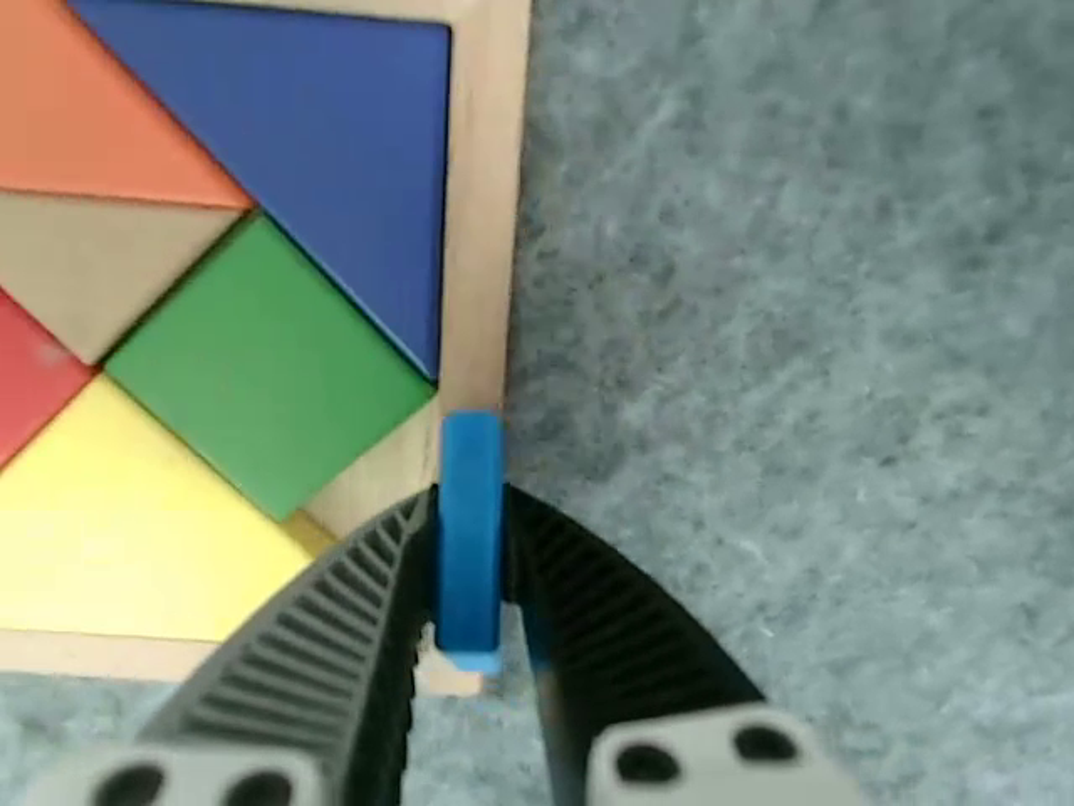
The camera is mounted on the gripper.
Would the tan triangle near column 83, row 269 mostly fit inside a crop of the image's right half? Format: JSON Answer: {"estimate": "no"}
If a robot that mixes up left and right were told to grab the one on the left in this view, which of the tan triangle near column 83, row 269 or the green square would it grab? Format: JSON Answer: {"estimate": "the green square"}
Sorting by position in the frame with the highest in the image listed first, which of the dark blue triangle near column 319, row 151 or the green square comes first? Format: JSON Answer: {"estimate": "the dark blue triangle"}
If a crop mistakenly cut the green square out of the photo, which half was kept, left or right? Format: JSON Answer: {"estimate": "right"}
